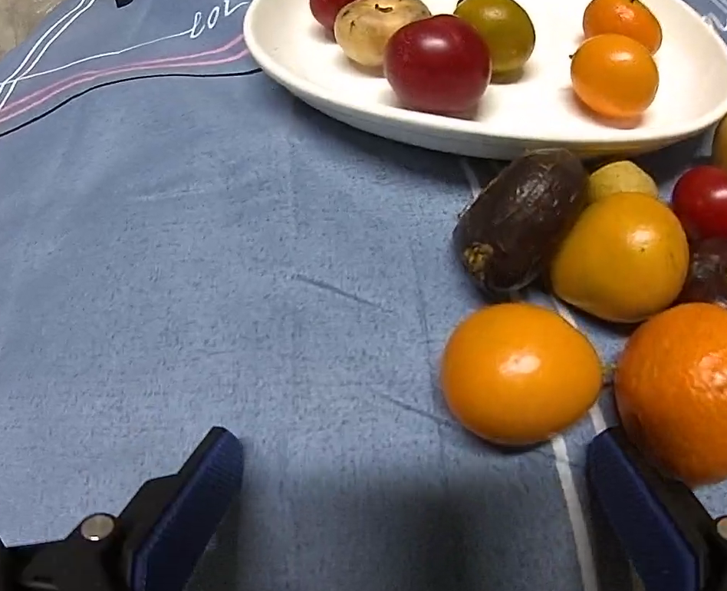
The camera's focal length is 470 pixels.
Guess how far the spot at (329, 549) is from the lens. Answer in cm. Approximately 10.4 centimetres
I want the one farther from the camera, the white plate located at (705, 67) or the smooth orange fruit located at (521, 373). The white plate
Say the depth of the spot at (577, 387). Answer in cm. Approximately 9.6 centimetres
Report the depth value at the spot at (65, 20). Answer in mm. Approximately 338 millimetres
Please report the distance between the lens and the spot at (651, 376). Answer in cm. Approximately 8.7 centimetres
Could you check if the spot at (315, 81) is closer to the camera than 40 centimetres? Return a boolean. True
